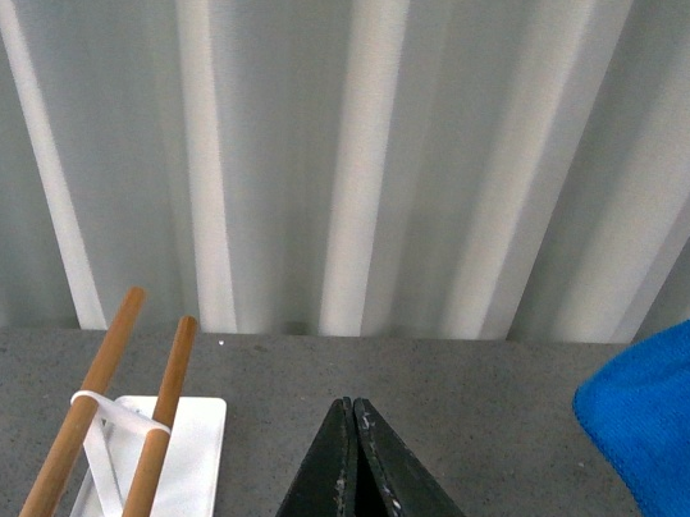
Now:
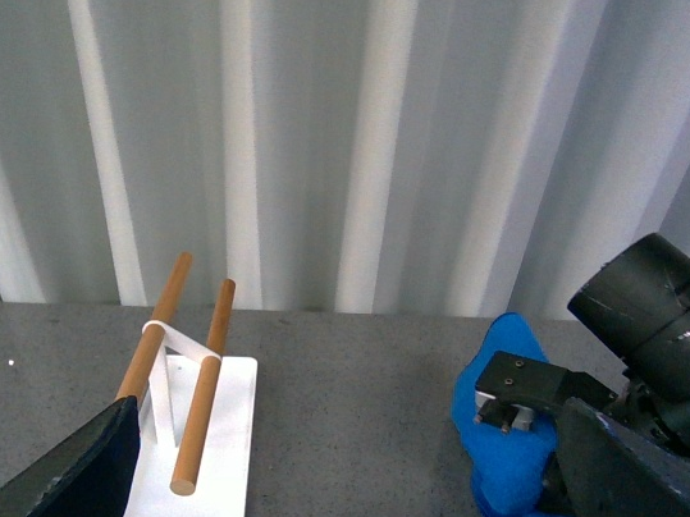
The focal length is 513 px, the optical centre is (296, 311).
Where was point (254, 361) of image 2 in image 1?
[222, 402]
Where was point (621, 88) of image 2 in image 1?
[651, 85]
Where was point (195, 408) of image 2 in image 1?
[128, 510]
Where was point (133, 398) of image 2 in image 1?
on the gripper
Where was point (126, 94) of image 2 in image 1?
[65, 95]
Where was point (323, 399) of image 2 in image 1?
[300, 450]
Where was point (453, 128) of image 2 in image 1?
[453, 131]
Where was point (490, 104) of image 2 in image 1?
[497, 103]
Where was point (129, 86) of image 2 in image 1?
[69, 85]
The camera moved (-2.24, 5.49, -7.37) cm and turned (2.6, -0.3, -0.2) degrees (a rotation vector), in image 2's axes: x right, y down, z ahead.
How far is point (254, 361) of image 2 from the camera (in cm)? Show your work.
Same point in image 1: (222, 402)
Lens distortion: small
Without the rotation = (222, 402) rotated by (-2.6, 0.3, 0.2) degrees = (224, 426)
Parallax in y = 426 - 361 = 65 px
Pixels from centre = 426 - 311 = 115 px
Depth = (focal length * move down - pixels from centre * move ahead) / parallax = (513 * 5.49 - 115 * (-7.37)) / 65 = (2816.37 - (-847.55)) / 65 = 3663.92 / 65 = 56.4 cm
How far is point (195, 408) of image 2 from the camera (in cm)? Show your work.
Same point in image 1: (128, 510)
Lens distortion: small
Without the rotation = (128, 510) rotated by (-2.6, 0.3, 0.2) degrees = (127, 536)
Parallax in y = 536 - 408 = 128 px
Pixels from centre = 536 - 311 = 225 px
Depth = (focal length * move down - pixels from centre * move ahead) / parallax = (513 * 5.49 - 225 * (-7.37)) / 128 = (2816.37 - (-1658.25)) / 128 = 4474.62 / 128 = 35.0 cm
